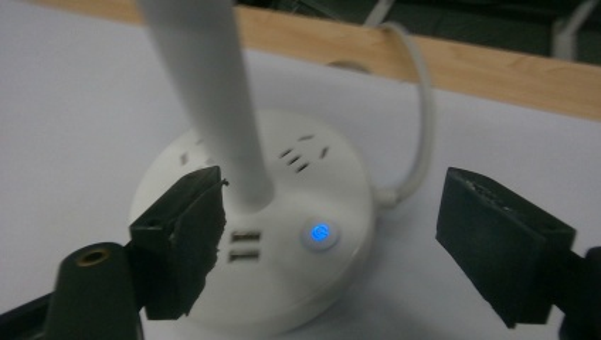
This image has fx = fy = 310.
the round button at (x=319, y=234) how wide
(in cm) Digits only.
1.6
